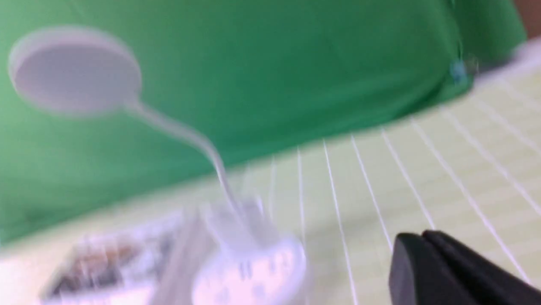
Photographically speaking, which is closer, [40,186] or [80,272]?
[80,272]

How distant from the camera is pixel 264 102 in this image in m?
0.660

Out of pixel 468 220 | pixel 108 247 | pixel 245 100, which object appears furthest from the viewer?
pixel 245 100

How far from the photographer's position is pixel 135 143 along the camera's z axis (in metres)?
0.708

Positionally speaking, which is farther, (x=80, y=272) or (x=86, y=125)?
(x=86, y=125)

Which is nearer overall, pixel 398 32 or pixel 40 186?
pixel 398 32

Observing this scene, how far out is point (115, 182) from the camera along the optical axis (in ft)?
2.463

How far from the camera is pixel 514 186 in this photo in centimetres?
41.9

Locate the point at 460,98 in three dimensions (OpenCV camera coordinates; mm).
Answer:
(303, -86, 620)

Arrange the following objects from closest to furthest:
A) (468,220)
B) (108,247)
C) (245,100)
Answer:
(468,220) → (108,247) → (245,100)

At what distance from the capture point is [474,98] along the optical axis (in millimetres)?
607

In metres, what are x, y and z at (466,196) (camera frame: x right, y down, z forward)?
(0.218, 0.049, 0.434)

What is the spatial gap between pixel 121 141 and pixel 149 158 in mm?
57

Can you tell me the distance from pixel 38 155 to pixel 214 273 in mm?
494

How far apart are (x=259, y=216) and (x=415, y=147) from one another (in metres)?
0.273

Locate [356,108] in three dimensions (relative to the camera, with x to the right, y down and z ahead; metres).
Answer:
(0.145, -0.075, 0.652)

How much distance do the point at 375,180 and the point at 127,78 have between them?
0.347 metres

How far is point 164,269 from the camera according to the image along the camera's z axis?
453 mm

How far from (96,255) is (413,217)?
0.407m

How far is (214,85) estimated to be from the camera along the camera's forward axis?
651 mm

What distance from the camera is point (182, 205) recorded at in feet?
2.145

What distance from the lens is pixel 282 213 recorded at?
1.759ft

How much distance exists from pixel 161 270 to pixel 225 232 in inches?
4.12
